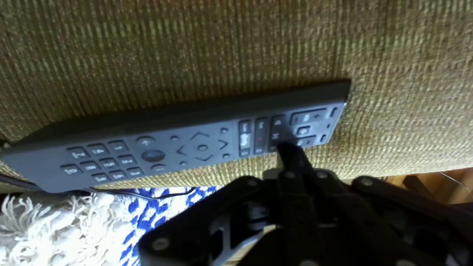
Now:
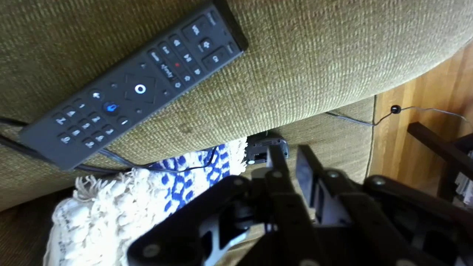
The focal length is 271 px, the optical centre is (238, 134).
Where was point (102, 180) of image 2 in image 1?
[42, 206]
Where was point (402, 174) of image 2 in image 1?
hidden
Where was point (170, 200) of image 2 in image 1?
[135, 229]
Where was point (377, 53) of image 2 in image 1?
[453, 138]
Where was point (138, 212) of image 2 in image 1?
[85, 251]
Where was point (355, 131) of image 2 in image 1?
hidden
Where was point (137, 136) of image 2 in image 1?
hidden
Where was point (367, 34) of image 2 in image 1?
[453, 112]
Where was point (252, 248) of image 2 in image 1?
on the gripper
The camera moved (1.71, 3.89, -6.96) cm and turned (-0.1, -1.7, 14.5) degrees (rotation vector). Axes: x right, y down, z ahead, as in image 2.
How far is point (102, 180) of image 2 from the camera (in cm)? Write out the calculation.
Same point in image 1: (42, 206)
Lens distortion: small
Without the rotation = (42, 206) rotated by (0.1, 1.7, -14.5) degrees = (78, 249)
Shift in y = 249 − 180 = 69 px
Pixels from centre = 249 − 134 = 115 px
Depth = (focal length × move down − pixels from centre × move ahead) ÷ shift = (271 × 3.89 − 115 × (-6.96)) ÷ 69 = (1054.19 − (-800.4)) ÷ 69 = 1854.59 ÷ 69 = 26.9 cm
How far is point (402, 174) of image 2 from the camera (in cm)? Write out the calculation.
Same point in image 1: hidden, so can't triangulate
Depth by eye ≈ 151.1 cm
